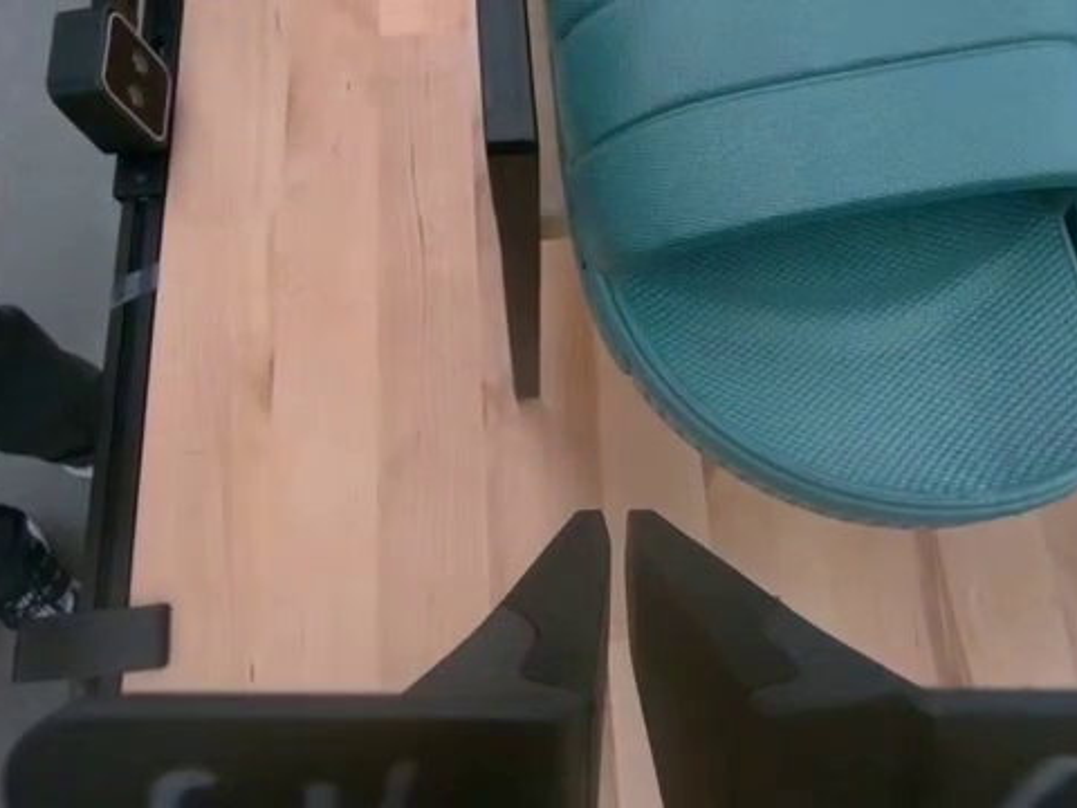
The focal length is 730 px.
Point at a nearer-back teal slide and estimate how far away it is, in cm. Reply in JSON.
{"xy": [838, 153], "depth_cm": 12.2}
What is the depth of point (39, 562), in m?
0.98
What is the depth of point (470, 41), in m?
0.37
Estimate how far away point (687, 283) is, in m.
0.15
